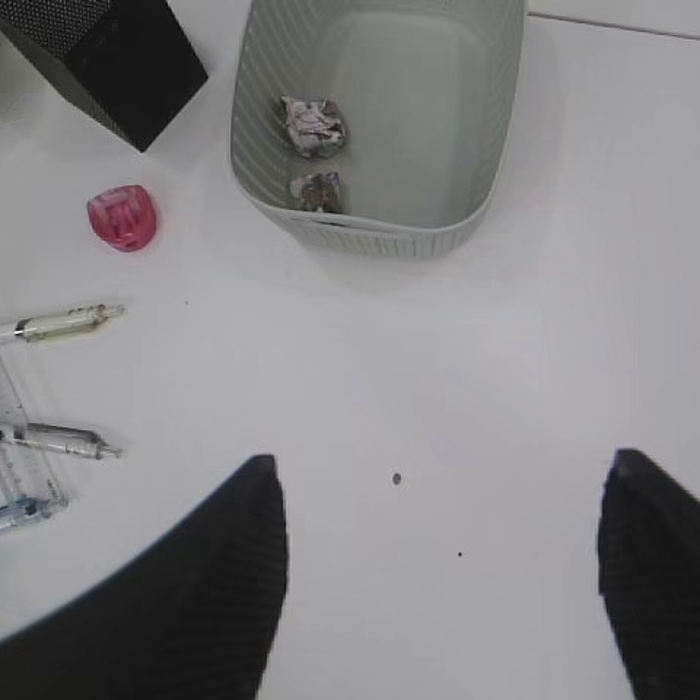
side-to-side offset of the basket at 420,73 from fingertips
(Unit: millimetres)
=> Left: 5 mm.
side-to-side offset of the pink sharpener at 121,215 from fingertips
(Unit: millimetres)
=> Left: 197 mm.
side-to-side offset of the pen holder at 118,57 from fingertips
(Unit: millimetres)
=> Left: 179 mm.
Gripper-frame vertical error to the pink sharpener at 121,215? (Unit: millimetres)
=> Down: 55 mm.
